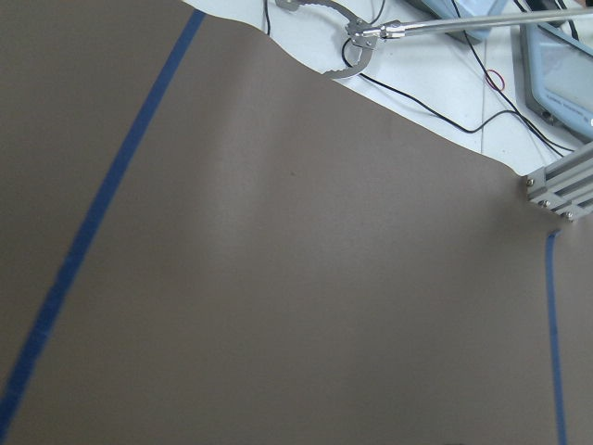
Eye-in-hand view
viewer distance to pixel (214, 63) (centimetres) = 36.2
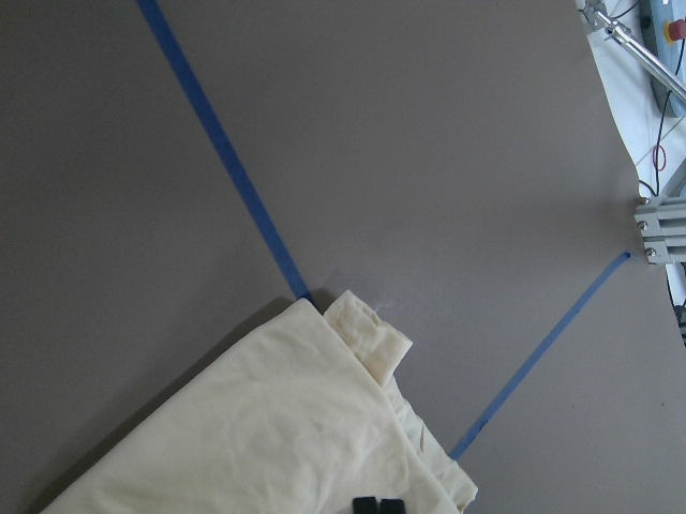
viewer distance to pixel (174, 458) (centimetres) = 26.0
